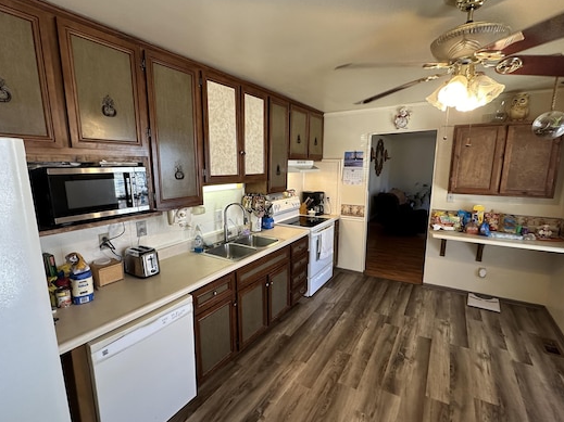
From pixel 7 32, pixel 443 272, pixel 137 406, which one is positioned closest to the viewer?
pixel 7 32

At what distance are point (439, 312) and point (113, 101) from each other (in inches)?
138

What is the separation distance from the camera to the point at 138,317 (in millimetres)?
1472

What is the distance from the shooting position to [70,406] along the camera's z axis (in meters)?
1.29

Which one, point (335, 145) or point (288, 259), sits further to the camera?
point (335, 145)

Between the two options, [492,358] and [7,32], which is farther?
[492,358]

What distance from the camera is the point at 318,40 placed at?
1687 millimetres

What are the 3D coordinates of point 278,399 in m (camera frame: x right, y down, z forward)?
(-0.02, 1.33, 1.93)

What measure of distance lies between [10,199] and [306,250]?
261 centimetres

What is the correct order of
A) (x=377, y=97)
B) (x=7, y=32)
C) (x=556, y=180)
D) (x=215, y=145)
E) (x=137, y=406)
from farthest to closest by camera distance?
(x=556, y=180), (x=215, y=145), (x=377, y=97), (x=137, y=406), (x=7, y=32)

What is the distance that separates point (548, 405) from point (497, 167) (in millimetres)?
2083

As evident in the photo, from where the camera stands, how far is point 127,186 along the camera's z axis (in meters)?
1.61

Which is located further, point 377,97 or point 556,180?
point 556,180

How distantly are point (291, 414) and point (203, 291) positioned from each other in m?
1.00

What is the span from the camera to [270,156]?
2.89 m

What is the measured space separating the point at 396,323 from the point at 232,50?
2.86m

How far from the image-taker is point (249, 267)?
2277mm

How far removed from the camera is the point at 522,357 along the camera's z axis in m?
2.34

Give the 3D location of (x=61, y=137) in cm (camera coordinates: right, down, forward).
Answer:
(-110, -37, 138)

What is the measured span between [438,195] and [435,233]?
0.54 metres

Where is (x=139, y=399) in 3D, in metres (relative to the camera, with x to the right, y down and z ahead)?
(-0.78, 1.03, 1.50)

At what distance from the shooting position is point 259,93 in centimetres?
266

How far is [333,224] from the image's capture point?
3.77 m
